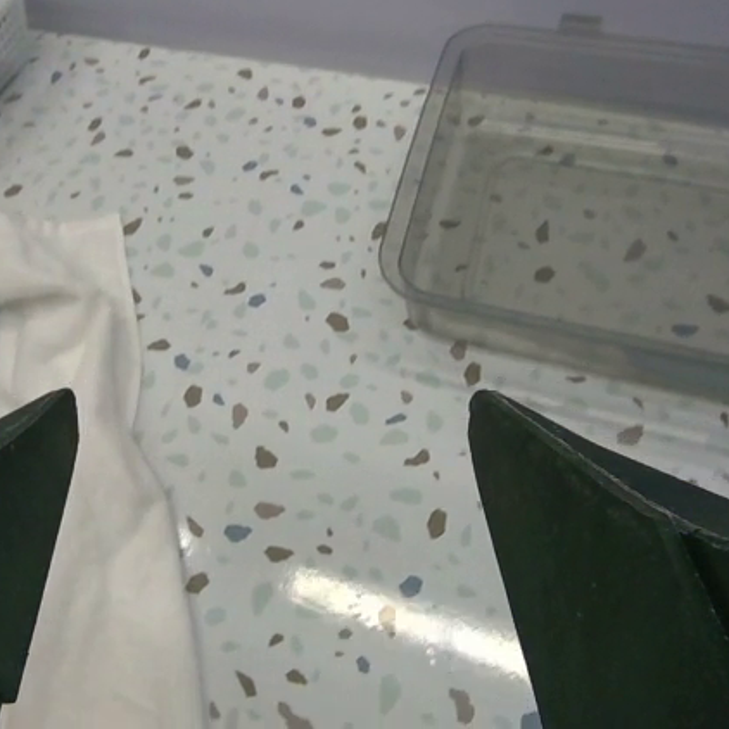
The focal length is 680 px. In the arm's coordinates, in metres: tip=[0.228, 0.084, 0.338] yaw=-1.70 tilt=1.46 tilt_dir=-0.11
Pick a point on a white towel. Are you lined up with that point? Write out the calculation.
White towel: at (113, 664)
Where the gripper would land if it went straight down: (338, 640)
Error right in the picture ≈ -0.145 m
Error up in the picture ≈ -0.013 m
Picture right, in the arm's axes = (cos(yaw), sin(yaw)) = (cos(-1.70), sin(-1.70)) = (-0.129, -0.992)
Picture up, in the arm's axes = (-sin(yaw), cos(yaw)) = (0.992, -0.129)
Move = error right · picture right + error up · picture up = -0.145 · (-0.129, -0.992) + (-0.013) · (0.992, -0.129) = (0.006, 0.146) m
New position = tip + move = (0.228, 0.084) + (0.006, 0.146) = (0.234, 0.230) m
Length of the move = √(0.006² + 0.146²) = 0.146 m
Lined up (within 0.02 m)? 0.146 ≥ 0.02, so no
